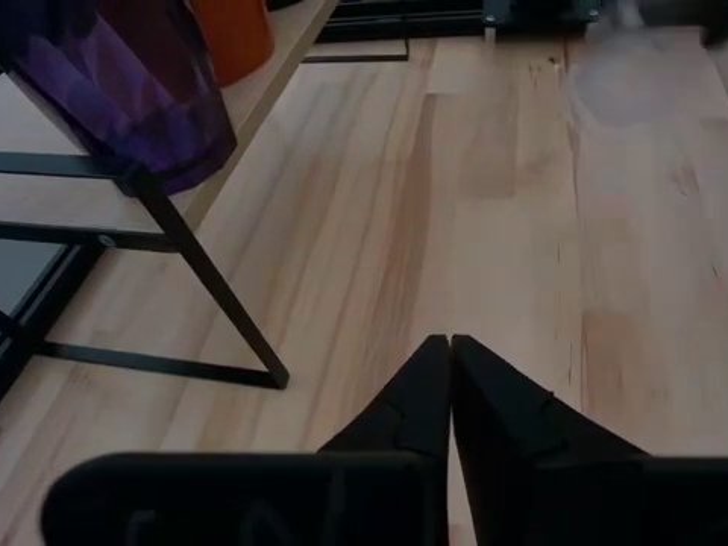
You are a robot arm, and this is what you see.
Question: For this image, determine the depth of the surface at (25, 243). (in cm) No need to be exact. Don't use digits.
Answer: forty-three centimetres

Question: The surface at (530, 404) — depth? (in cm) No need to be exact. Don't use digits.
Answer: seven centimetres

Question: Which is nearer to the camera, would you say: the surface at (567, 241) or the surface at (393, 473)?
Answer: the surface at (393, 473)

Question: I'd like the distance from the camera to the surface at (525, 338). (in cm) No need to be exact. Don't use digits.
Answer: thirty-one centimetres

